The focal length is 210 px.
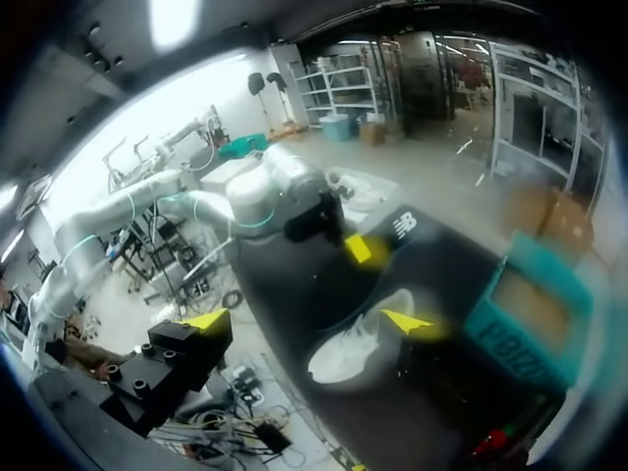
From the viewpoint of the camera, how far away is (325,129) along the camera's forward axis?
146.70 inches

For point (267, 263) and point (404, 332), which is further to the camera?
point (267, 263)

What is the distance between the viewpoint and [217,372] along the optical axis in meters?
1.004

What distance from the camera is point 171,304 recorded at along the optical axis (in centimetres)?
174.1

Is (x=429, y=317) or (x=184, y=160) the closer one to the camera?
(x=429, y=317)

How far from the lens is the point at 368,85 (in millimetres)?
2622

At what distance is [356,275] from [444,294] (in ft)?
0.911

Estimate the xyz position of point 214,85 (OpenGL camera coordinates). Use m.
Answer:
(-1.952, 3.170, -3.173)

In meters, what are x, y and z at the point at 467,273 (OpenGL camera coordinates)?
(0.489, -0.111, -0.487)

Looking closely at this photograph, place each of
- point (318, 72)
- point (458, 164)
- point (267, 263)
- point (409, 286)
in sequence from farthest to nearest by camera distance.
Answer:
point (318, 72)
point (458, 164)
point (267, 263)
point (409, 286)

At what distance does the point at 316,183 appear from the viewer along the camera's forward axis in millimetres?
366

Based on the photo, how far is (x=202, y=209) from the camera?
50.2cm

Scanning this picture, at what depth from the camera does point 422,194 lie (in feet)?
6.629

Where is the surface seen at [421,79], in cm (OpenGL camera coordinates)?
(262.4, 360.4, -318.8)

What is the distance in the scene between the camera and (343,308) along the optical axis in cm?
54.4

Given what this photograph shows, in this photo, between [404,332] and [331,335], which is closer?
[404,332]

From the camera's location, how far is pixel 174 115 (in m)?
2.958

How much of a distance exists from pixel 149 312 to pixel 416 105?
635.6 centimetres

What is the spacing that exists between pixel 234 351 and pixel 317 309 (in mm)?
1065

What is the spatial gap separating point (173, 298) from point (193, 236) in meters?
0.935

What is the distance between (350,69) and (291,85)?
2.050 meters

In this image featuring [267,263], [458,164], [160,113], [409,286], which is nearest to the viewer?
[409,286]

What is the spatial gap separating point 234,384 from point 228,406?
16.3 centimetres
